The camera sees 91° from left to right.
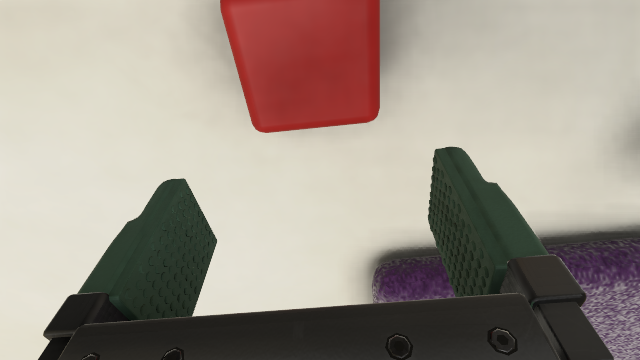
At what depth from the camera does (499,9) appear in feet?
0.629

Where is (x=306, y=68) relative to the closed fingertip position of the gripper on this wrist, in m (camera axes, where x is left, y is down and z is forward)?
(0.004, -0.064, 0.028)

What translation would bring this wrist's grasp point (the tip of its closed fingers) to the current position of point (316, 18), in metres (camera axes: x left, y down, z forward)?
(-0.001, -0.082, 0.014)

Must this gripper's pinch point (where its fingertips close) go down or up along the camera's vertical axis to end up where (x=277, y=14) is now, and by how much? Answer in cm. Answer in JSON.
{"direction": "up", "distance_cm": 8.3}

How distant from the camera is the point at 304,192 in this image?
28.2cm

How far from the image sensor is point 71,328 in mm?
76

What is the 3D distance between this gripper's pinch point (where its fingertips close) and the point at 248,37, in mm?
84

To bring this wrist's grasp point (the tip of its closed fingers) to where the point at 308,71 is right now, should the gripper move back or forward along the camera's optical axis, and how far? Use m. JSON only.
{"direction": "forward", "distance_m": 0.029}

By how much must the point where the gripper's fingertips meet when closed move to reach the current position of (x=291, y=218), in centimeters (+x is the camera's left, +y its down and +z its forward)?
(2.4, 2.9, 17.1)

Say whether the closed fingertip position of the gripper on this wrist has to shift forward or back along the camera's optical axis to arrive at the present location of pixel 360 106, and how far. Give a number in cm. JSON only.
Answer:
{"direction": "forward", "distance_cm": 4.1}

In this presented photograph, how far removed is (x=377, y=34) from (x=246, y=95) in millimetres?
74

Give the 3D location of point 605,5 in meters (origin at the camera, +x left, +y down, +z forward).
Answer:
(-0.172, -0.105, 0.190)

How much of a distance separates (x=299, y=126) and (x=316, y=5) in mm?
62

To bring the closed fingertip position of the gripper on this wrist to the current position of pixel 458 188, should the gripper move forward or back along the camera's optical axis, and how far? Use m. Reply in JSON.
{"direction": "back", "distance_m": 0.034}

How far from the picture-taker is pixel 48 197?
28.6 centimetres

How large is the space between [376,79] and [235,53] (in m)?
0.072

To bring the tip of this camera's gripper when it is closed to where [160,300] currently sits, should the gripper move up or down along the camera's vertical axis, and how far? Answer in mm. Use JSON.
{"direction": "down", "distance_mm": 30}

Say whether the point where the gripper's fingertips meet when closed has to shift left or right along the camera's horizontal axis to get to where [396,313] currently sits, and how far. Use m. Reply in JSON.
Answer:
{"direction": "right", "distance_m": 0.018}

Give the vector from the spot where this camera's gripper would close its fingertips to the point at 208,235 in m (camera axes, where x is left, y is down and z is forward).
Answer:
(0.046, 0.016, 0.007)

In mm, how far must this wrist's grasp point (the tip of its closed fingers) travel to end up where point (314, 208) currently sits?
164
